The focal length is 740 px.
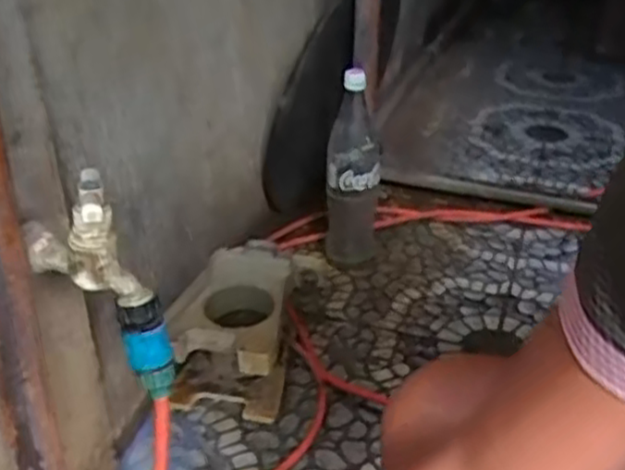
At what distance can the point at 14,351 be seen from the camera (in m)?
0.526

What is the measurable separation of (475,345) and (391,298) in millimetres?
154

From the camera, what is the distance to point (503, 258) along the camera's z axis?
1.254m

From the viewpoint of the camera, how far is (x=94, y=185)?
51.7 cm

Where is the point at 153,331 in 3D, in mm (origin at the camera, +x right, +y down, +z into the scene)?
(-113, 69, 525)

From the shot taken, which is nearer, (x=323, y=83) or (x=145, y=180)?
(x=145, y=180)

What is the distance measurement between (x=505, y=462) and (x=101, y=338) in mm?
590

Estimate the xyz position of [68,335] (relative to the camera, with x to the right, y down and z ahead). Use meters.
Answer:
(-0.228, 0.094, 0.691)

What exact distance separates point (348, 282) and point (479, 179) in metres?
0.465

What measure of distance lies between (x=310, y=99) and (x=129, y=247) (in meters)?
0.400

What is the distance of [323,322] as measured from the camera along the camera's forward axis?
45.14 inches

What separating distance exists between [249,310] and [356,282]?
0.216 m

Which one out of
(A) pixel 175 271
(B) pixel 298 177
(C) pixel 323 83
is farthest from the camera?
(B) pixel 298 177

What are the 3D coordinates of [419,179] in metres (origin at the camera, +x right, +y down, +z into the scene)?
(0.212, -0.109, 1.475)

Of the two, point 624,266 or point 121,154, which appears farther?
point 121,154

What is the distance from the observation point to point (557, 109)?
5.799ft

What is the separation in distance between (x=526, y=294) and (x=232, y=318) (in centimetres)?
48.0

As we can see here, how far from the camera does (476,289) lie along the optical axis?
3.891ft

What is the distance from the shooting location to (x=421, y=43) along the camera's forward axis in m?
2.114

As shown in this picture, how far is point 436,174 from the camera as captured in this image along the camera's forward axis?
1512 mm

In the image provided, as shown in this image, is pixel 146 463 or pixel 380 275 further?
pixel 380 275

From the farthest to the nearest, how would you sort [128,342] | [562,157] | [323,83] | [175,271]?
1. [562,157]
2. [323,83]
3. [175,271]
4. [128,342]

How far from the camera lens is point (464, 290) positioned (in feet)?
3.877
